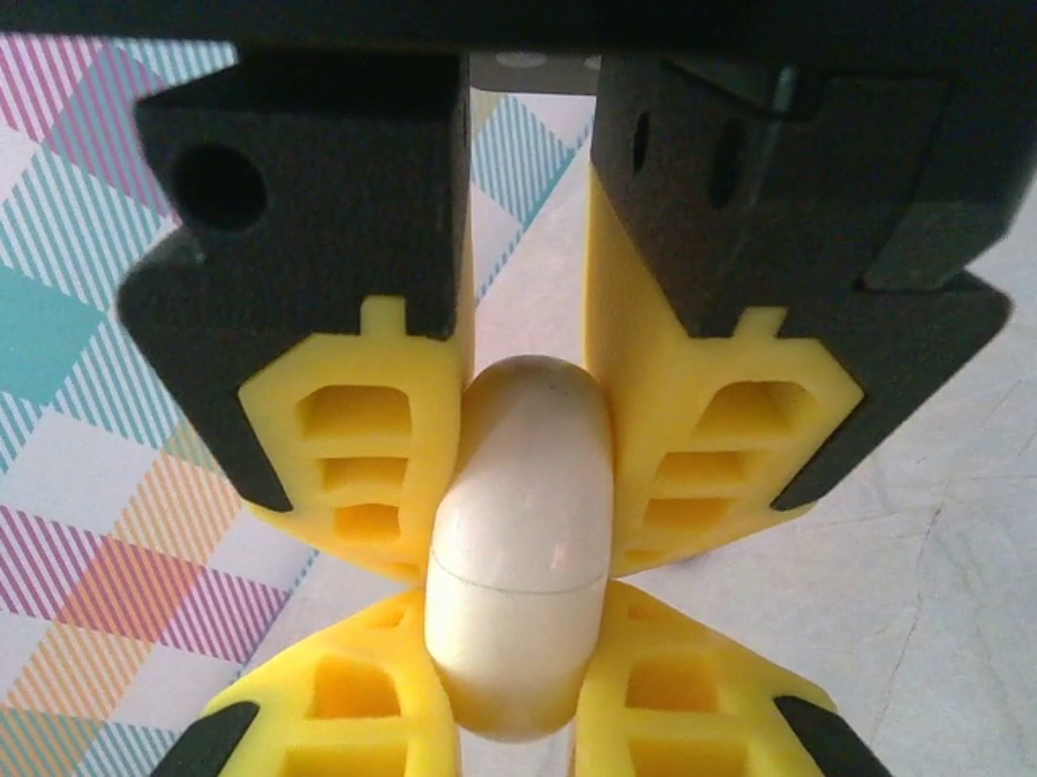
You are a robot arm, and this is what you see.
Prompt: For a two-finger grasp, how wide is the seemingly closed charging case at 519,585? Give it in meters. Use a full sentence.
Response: The seemingly closed charging case at 519,585 is approximately 0.019 meters in width.

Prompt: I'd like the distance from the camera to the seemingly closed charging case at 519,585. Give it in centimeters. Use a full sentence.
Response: The range from the camera to the seemingly closed charging case at 519,585 is 6.3 centimeters.

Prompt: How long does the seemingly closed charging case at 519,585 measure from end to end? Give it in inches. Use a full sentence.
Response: Taking its longest dimension, the seemingly closed charging case at 519,585 measures about 1.7 inches.

